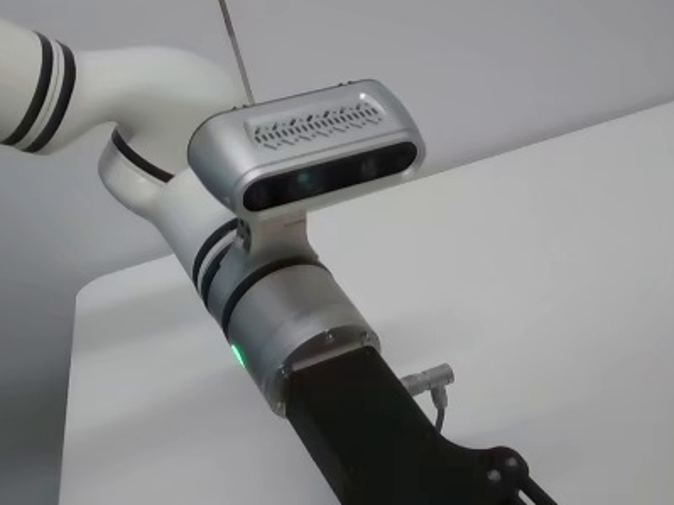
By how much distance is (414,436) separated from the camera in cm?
39.5

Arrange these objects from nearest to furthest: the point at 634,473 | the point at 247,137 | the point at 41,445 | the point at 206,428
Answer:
the point at 247,137 < the point at 634,473 < the point at 206,428 < the point at 41,445

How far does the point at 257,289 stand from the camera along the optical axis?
467 mm

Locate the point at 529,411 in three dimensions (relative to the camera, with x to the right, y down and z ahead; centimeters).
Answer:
(10.6, 8.7, 56.6)

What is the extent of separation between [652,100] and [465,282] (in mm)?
331

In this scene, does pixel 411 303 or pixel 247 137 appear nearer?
pixel 247 137

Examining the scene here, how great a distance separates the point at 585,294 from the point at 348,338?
0.881 feet

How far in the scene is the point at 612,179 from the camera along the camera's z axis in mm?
816

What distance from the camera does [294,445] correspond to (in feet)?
1.939

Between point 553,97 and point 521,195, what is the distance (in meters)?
0.130

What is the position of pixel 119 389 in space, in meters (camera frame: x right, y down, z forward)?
(-0.149, 0.094, 0.700)

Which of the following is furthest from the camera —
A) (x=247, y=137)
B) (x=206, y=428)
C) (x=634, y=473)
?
(x=206, y=428)

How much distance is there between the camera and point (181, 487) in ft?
1.904

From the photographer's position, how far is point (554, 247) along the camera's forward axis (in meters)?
0.734

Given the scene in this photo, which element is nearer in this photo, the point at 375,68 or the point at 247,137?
the point at 247,137

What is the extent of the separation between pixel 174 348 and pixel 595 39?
0.456m

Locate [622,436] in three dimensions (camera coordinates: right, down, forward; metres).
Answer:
(0.146, 0.094, 0.528)

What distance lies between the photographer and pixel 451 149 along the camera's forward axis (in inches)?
36.05

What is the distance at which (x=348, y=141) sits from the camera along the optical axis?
16.53 inches

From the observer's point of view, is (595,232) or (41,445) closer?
(595,232)

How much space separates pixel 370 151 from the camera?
42.2 cm

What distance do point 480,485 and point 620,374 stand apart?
8.94 inches

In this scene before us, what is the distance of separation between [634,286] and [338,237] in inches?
10.37
